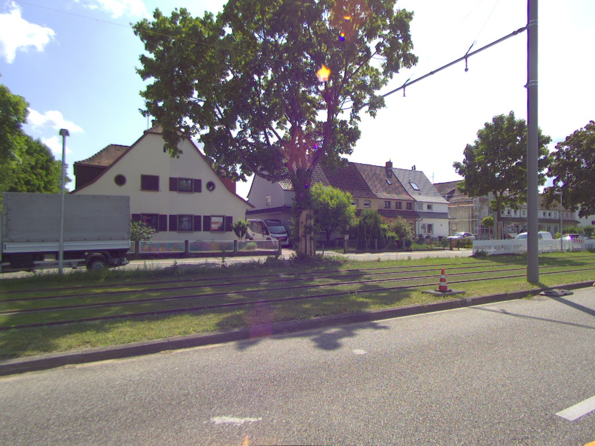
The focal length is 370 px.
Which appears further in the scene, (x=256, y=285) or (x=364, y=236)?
(x=364, y=236)

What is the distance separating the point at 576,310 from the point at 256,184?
124ft

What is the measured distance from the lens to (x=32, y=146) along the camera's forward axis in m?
37.8

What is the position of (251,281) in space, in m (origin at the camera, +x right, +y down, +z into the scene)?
(-1.39, 1.68, 10.95)

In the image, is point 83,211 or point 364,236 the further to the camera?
point 364,236

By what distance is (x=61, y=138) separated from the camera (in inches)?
459

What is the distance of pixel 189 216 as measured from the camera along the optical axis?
28589 millimetres

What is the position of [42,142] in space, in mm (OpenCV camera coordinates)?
(-27779, -8447, 39771)

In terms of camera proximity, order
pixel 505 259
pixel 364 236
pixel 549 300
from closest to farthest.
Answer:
1. pixel 549 300
2. pixel 505 259
3. pixel 364 236

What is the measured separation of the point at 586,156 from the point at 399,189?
1932cm

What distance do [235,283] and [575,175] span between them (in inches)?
1456

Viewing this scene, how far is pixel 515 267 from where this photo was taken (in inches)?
599

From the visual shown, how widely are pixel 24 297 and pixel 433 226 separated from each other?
157 ft

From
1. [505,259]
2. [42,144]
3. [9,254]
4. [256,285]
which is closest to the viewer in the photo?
[256,285]

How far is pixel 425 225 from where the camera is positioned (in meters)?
49.3

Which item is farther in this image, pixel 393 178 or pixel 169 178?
pixel 393 178

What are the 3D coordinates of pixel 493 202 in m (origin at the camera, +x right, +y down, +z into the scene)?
(15.35, -1.55, 28.81)

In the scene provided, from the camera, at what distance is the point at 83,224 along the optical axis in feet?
41.9

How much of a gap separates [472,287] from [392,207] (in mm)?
37341

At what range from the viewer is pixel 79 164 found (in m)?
26.1

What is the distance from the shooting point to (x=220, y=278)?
1179 cm

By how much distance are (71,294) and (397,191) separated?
43169 millimetres

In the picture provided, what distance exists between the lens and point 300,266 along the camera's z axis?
15139 millimetres
